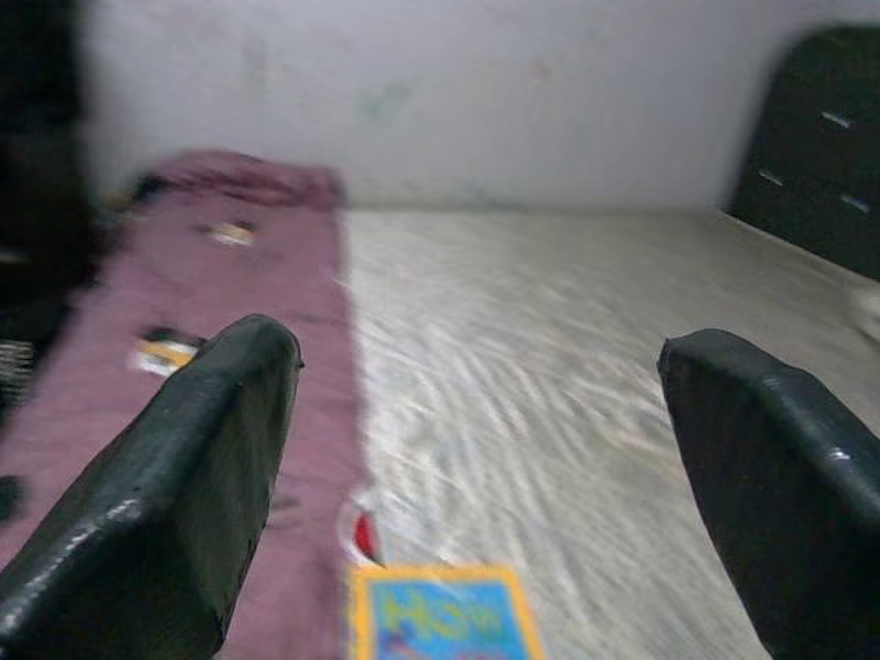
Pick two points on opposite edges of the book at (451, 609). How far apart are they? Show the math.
Actual span ≈ 16.0 cm
Endpoints: (348, 609), (530, 609)
Apparent span = 530 − 348 = 182 px
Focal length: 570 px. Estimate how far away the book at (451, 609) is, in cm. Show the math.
Depth = focal length × actual span ÷ apparent span = 570 × 16.0 ÷ 182 = 50.1 cm
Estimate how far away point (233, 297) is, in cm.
93.7
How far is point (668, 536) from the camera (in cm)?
59.4
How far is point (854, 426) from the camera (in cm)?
6.6
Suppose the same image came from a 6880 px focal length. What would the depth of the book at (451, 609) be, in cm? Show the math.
Depth = focal length × actual span ÷ apparent span = 6880 × 16.0 ÷ 182 = 604.8 cm
